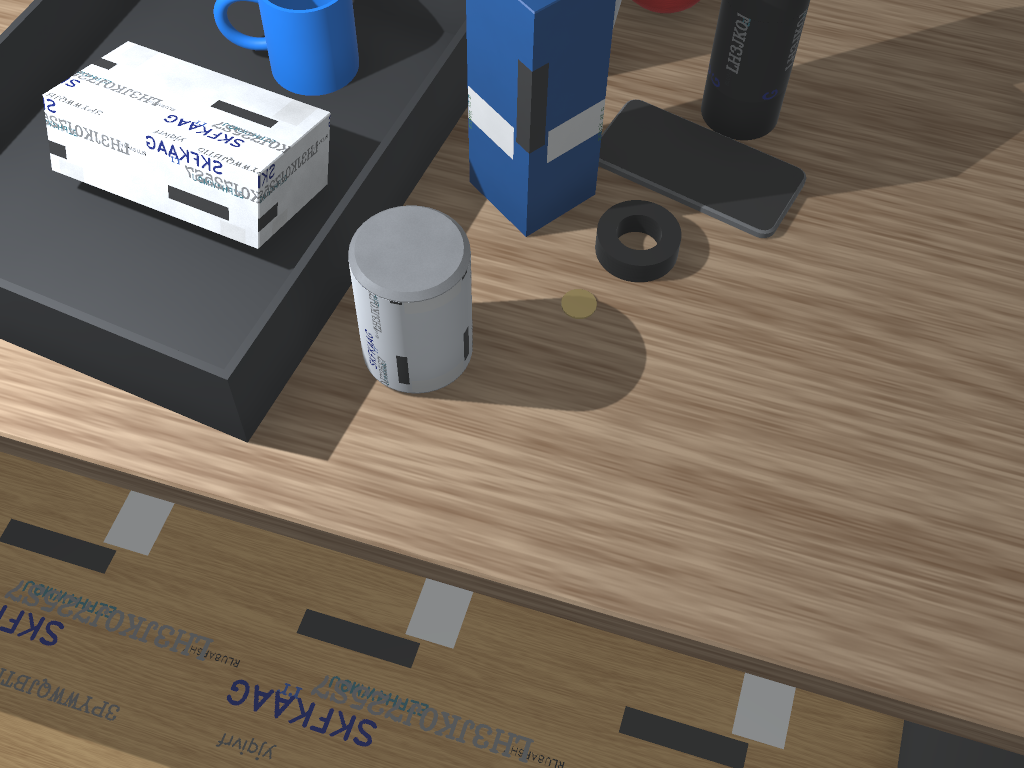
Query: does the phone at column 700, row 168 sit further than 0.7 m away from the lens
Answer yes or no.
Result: Yes
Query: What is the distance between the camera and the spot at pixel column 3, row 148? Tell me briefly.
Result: About 0.944 m.
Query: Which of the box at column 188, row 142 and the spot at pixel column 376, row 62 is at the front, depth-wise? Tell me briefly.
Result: Going with the box at column 188, row 142.
